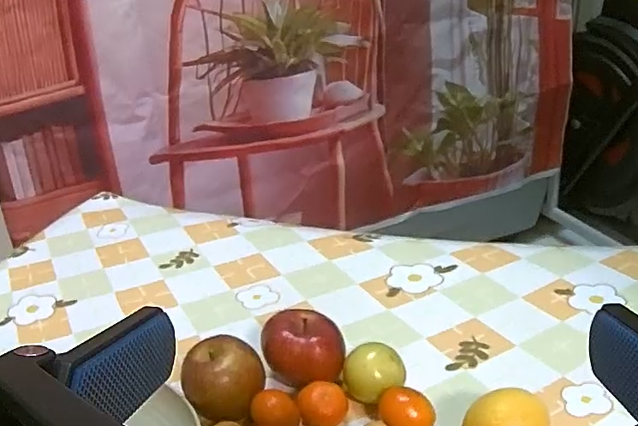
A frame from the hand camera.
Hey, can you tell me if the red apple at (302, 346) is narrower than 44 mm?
No
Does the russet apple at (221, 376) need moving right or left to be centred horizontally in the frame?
Right
